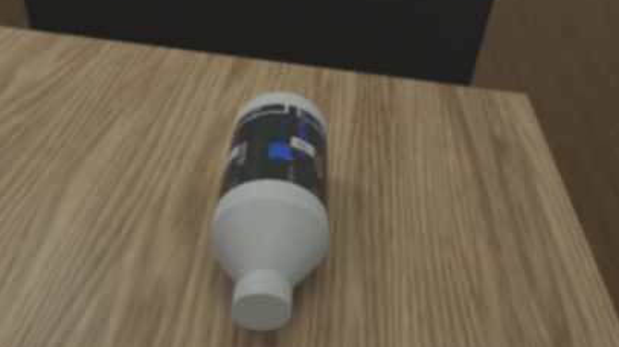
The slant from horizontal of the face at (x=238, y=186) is 36°.
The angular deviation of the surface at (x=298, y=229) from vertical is 43°.
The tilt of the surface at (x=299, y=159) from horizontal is 24°.
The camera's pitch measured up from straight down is 50°.
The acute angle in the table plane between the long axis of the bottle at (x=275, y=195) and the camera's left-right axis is 89°.
